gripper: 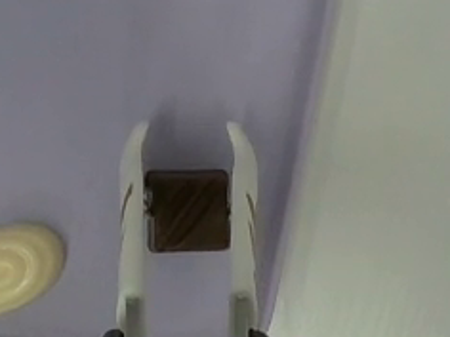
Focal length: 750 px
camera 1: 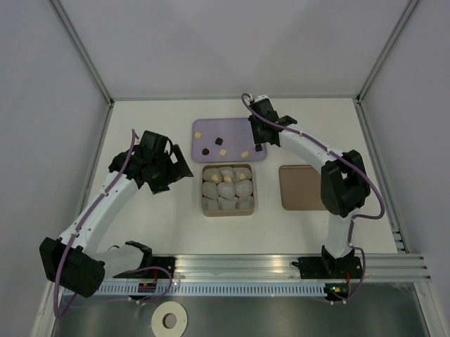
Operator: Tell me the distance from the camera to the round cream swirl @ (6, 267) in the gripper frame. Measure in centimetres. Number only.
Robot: 23.4
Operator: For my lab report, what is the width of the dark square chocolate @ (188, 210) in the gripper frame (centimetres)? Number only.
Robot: 2.5
